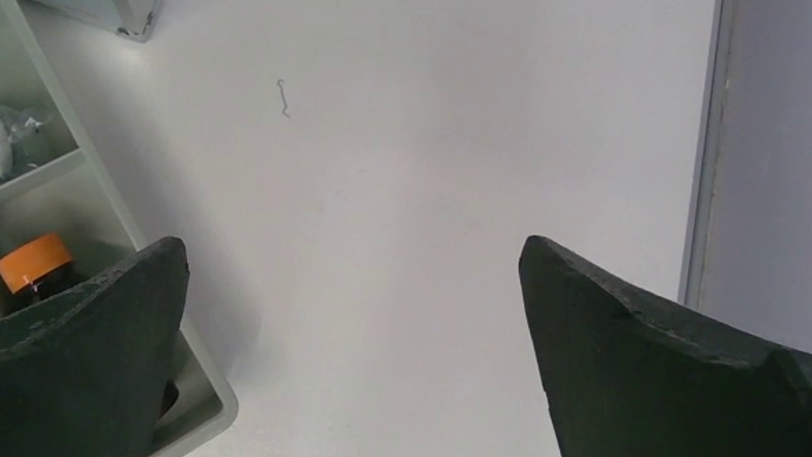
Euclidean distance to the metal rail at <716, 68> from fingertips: 0.379 m
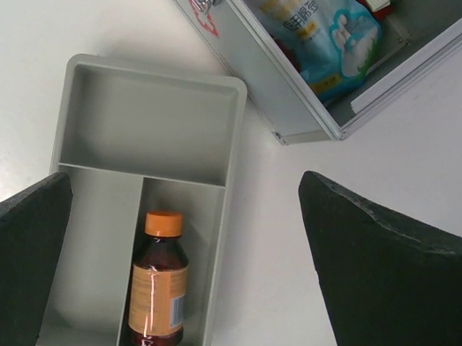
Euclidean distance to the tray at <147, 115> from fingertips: 0.189 m
